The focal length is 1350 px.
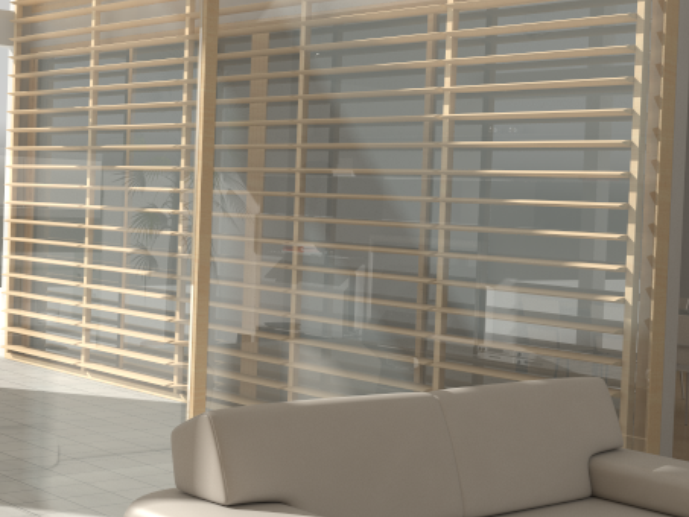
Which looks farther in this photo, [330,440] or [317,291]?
[317,291]

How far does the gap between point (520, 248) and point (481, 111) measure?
64cm

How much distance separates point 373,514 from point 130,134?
61.3 inches

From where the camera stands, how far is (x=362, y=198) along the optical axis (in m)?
5.33

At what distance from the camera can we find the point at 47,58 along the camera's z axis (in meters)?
4.52

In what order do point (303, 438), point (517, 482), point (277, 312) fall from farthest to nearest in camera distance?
1. point (277, 312)
2. point (517, 482)
3. point (303, 438)

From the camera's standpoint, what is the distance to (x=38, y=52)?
4501mm

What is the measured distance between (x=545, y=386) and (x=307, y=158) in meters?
1.24

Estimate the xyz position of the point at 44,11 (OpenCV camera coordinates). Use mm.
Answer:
(-968, -805, 4503)

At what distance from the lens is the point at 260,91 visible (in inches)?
197

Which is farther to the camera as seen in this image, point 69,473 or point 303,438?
point 69,473

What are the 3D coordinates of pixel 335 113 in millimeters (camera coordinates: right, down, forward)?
(-32, -560, 5220)

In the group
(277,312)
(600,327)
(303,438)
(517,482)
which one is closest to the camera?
(303,438)

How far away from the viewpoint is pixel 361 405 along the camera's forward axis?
14.3ft

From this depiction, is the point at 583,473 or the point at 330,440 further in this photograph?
the point at 583,473

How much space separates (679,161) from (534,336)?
50.6 inches

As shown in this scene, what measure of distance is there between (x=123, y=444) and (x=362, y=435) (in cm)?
95

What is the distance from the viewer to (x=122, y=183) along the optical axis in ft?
15.5

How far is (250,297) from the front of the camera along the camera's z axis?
16.5 ft

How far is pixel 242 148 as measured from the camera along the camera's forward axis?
4.97m

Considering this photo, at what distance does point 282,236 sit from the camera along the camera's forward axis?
5099 millimetres

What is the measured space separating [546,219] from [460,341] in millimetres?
727

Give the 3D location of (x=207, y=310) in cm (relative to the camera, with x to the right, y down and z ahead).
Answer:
(-49, 19, 492)
